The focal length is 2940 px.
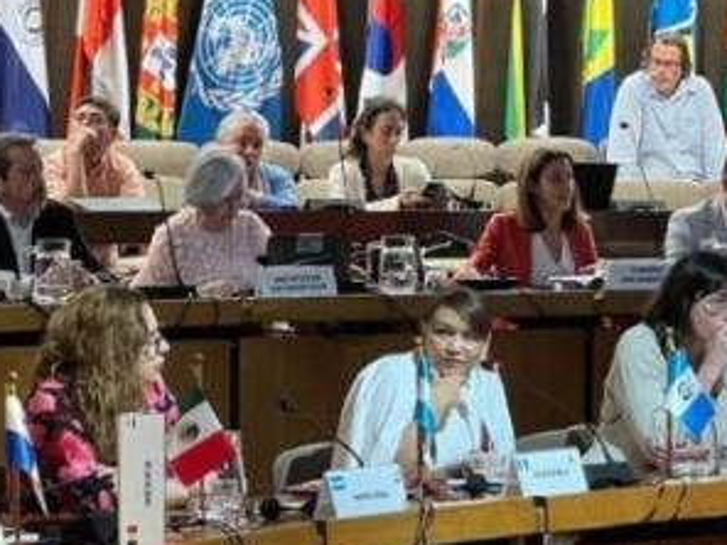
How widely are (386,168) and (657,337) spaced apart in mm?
3764

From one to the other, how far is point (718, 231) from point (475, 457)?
3040 millimetres

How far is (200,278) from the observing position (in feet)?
28.8

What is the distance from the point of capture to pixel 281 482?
19.9ft

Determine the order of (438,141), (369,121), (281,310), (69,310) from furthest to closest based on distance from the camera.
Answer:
(438,141) > (369,121) > (281,310) > (69,310)

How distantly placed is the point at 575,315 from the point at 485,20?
6196mm

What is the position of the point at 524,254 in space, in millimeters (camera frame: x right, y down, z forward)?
(488, -56, 8925)

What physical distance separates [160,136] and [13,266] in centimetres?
514

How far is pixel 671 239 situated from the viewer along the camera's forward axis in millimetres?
9110

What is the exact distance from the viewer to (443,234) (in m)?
9.64

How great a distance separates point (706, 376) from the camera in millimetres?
7042

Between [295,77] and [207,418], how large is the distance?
8737 mm

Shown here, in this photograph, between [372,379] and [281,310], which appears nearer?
[372,379]

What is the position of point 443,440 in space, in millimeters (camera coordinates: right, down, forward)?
(175, 370, 6471)

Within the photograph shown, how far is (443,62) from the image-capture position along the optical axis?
14076mm

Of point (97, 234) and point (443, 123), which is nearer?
point (97, 234)

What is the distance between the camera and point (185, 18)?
1416 cm

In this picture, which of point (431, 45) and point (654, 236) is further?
point (431, 45)

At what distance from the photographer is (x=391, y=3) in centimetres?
1407

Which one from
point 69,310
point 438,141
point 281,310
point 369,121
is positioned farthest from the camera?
point 438,141

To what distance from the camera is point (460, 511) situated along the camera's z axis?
5652mm

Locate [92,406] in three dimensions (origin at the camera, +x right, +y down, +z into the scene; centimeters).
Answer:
(-53, 26, 579)

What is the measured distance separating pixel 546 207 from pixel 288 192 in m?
1.94
